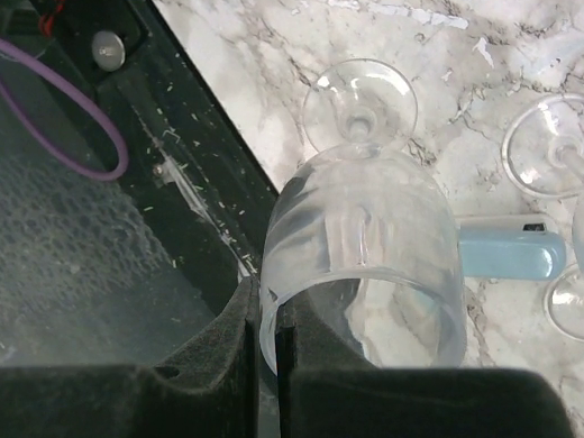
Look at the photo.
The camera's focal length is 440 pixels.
Which of the two, the spot at (x=215, y=102) or the spot at (x=312, y=336), is further from the camera?
=> the spot at (x=215, y=102)
Between the spot at (x=220, y=310) and the spot at (x=382, y=129), which is further from where the shot was taken?
=> the spot at (x=220, y=310)
In this photo, does the spot at (x=354, y=60) lie less than 200 mm from the point the shot was taken from?
=> no
Determine whether the spot at (x=425, y=65) is located at a distance greater than 500 mm from the camera.
=> no
Camera distance of the spot at (x=571, y=164) (mm)?
=> approx. 285 mm
What's the straight distance from the spot at (x=571, y=164) over to the spot at (x=425, y=65) (mm)?
=> approx. 115 mm
